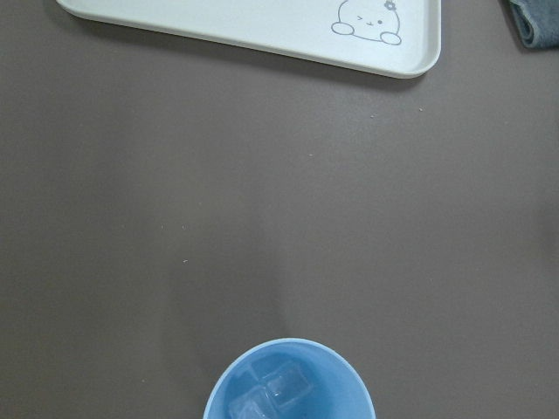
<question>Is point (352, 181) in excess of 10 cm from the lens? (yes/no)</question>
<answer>yes</answer>
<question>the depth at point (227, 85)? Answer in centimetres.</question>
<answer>roughly 30.6 cm</answer>
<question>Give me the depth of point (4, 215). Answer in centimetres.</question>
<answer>roughly 25.9 cm</answer>
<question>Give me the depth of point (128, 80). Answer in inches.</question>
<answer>roughly 11.6 in</answer>
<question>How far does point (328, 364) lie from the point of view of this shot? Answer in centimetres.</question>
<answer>roughly 20.0 cm</answer>
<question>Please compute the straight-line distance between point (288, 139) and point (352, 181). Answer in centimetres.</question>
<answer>roughly 5.6 cm</answer>
